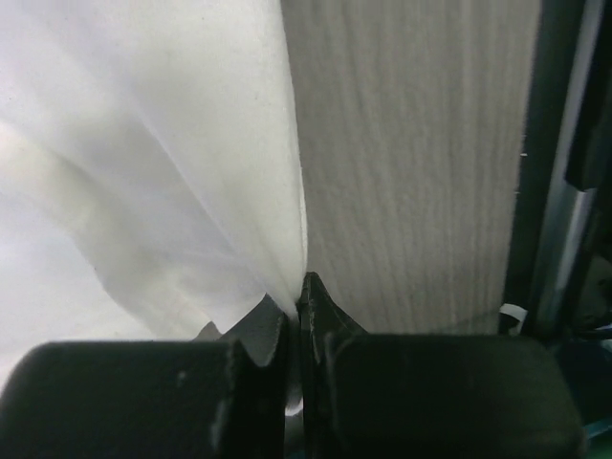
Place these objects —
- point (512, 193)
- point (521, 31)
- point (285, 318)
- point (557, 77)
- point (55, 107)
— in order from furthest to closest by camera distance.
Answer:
point (512, 193), point (557, 77), point (521, 31), point (55, 107), point (285, 318)

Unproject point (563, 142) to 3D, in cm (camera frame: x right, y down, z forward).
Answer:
(13.3, -4.6, 19.2)

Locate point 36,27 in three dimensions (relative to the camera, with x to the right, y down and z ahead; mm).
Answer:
(-76, -58, 105)

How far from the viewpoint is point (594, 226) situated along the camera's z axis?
0.221m

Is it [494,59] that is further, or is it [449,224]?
[449,224]

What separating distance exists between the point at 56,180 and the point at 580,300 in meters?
0.327

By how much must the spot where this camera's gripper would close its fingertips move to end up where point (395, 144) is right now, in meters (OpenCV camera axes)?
(0.040, -0.055, 0.008)

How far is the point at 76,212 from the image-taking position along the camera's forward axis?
0.137m

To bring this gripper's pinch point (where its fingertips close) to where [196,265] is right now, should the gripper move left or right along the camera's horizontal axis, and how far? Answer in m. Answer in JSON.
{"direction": "left", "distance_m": 0.044}

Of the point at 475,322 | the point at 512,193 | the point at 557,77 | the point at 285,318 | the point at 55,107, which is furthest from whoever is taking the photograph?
the point at 475,322

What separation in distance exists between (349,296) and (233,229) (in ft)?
0.297

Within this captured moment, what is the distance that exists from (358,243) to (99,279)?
0.381 feet

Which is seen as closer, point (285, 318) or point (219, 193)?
point (285, 318)

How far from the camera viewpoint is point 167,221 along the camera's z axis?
0.480 feet

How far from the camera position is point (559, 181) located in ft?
0.680

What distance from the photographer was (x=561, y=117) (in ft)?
0.602

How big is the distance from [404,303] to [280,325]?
0.490 ft

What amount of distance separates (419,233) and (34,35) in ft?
0.556

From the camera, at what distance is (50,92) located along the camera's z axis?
0.380 ft

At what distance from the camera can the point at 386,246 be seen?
7.53 inches

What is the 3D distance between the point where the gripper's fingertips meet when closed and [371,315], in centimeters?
8.9

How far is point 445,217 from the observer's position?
189 millimetres

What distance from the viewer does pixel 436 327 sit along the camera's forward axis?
24.6 centimetres

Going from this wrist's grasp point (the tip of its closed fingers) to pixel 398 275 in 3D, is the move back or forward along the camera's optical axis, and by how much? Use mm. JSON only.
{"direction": "forward", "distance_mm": 57}

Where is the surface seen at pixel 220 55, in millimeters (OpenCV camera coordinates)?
(-27, -55, 116)

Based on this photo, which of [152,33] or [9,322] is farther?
[9,322]

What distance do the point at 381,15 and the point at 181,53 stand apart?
0.067m
